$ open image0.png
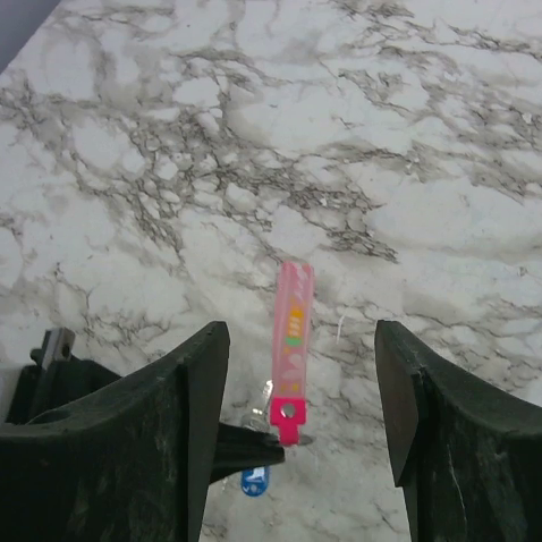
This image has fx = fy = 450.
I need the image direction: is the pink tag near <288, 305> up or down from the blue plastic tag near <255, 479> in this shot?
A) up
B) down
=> A) up
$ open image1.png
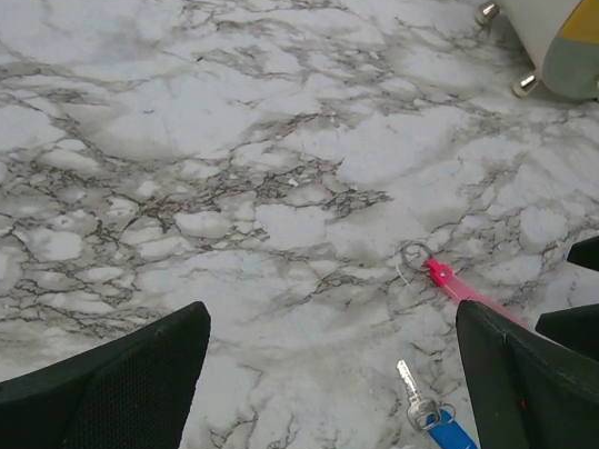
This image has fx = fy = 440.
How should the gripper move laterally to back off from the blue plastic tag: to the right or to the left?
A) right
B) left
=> B) left
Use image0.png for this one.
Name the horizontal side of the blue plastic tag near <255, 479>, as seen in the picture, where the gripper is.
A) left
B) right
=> B) right
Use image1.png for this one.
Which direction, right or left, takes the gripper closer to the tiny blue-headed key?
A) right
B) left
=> A) right
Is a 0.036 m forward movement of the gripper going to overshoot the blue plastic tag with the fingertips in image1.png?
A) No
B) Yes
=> B) Yes
